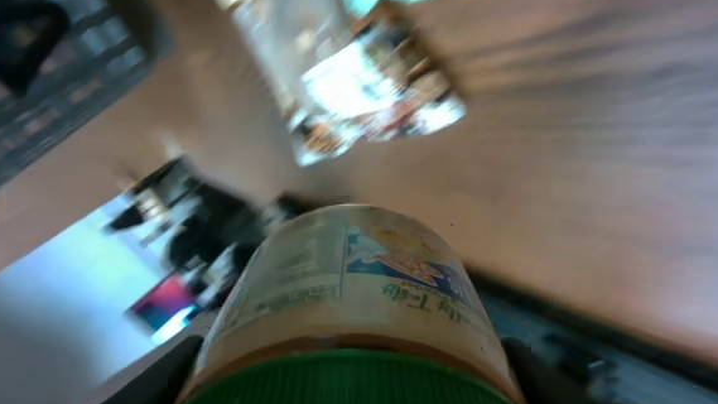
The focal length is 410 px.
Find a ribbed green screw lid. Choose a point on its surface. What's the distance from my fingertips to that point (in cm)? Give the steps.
Where the fingertips would meet: pixel (365, 359), depth: about 9.5 cm
Ribbed green screw lid: pixel (335, 393), depth: about 5.8 cm
Ahead = object depth - fingertip depth = 5.8 - 9.5 = -3.7 cm
Right of the fingertips: about -0.4 cm
Down from the fingertips: about -0.8 cm
Total distance = sqrt(ahead^2 + right^2 + down^2) = sqrt((-3.7)^2 + (-0.4)^2 + (-0.8)^2) = 3.8 cm
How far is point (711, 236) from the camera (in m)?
0.179
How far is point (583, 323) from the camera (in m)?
0.278
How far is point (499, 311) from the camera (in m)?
0.330
